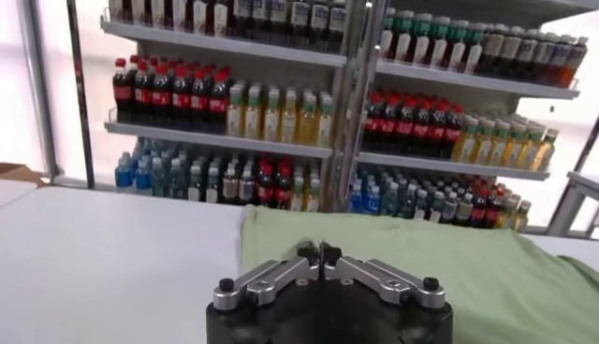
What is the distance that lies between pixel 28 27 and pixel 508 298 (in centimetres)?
224.7

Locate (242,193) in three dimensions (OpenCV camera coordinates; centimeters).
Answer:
(-23.8, 6.7, 129.7)

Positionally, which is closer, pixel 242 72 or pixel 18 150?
pixel 242 72

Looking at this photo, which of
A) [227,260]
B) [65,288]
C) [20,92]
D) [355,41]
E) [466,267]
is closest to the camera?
[65,288]

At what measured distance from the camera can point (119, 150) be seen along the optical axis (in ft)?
5.71

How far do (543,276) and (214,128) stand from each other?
1092 millimetres

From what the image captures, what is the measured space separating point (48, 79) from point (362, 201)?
182.6 centimetres

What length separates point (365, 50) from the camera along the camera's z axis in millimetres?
1033

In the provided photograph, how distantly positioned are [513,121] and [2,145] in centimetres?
272.5

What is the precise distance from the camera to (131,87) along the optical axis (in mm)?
1144

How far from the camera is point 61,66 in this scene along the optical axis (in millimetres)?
1677

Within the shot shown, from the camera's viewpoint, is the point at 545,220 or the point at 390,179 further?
the point at 545,220

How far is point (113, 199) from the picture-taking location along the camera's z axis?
52.2 cm

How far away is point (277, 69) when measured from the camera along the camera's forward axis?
4.715 ft

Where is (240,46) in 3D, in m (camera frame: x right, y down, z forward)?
(-0.214, -0.469, 1.105)

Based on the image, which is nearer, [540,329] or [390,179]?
[540,329]

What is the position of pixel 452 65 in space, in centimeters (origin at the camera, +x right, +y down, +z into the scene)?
(60.2, -43.8, 120.8)

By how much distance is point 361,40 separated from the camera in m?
1.08

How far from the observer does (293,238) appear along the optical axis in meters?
0.48

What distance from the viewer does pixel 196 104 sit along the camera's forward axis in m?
1.17

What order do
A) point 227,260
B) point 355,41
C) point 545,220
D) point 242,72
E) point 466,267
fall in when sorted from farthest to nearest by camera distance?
1. point 545,220
2. point 242,72
3. point 355,41
4. point 466,267
5. point 227,260

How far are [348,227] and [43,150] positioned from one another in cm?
205.9

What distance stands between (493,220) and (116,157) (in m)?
2.00
